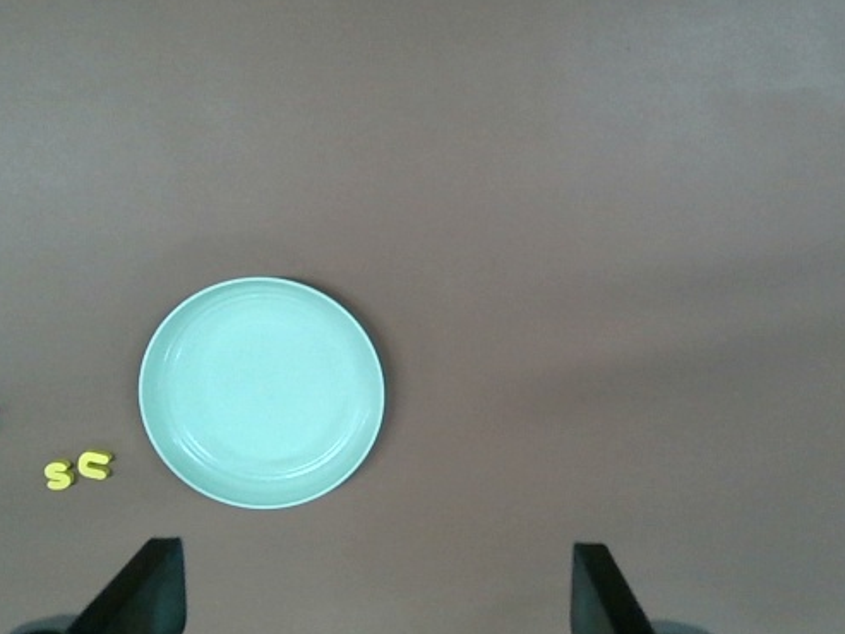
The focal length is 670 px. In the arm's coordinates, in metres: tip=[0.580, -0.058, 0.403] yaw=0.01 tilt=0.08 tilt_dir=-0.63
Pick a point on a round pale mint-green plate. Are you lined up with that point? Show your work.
Round pale mint-green plate: at (261, 386)
Spot straight below the gripper: (381, 311)
Offset right in the image ≈ -0.103 m
Offset up in the image ≈ -0.062 m
Image right, in the arm's axes = (cos(yaw), sin(yaw)) = (cos(0.01), sin(0.01)) = (1.000, 0.010)
Image up, in the arm's axes = (-sin(yaw), cos(yaw)) = (-0.010, 1.000)
Move = offset right · image right + offset up · image up = -0.103 · (1.000, 0.010) + (-0.062) · (-0.010, 1.000) = (-0.102, -0.063) m
Goal = tip + move = (0.580, -0.058) + (-0.102, -0.063) = (0.478, -0.121) m
Length of the move = √((-0.102)² + (-0.063)²) = 0.120 m
Lined up (within 0.02 m)? 0.120 ≥ 0.02, so no
